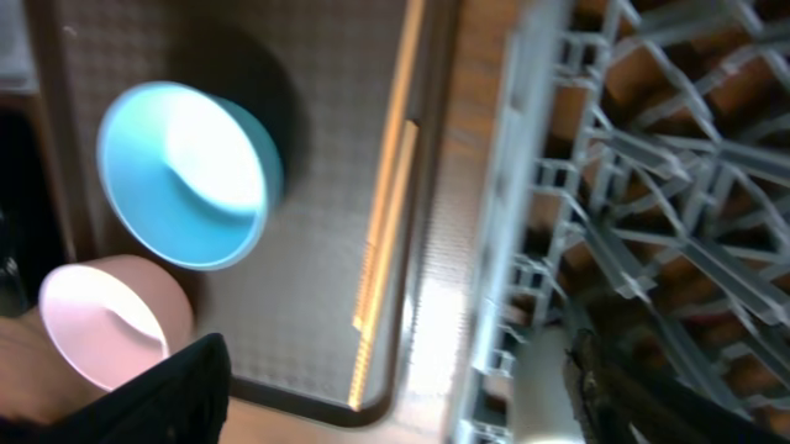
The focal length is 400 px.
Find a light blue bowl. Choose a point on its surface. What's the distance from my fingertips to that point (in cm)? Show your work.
Where the fingertips would meet: pixel (390, 367), depth: about 9.5 cm
Light blue bowl: pixel (190, 167), depth: about 30.3 cm
Forward = object depth - fingertip depth = 30.3 - 9.5 = 20.8 cm
Right of the fingertips: about -15.2 cm
Down from the fingertips: about -7.5 cm
Distance = sqrt(forward^2 + right^2 + down^2) = sqrt(20.8^2 + (-15.2)^2 + (-7.5)^2) = 26.8 cm
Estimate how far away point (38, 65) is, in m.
0.295
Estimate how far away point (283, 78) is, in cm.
26.6
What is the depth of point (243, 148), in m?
0.288
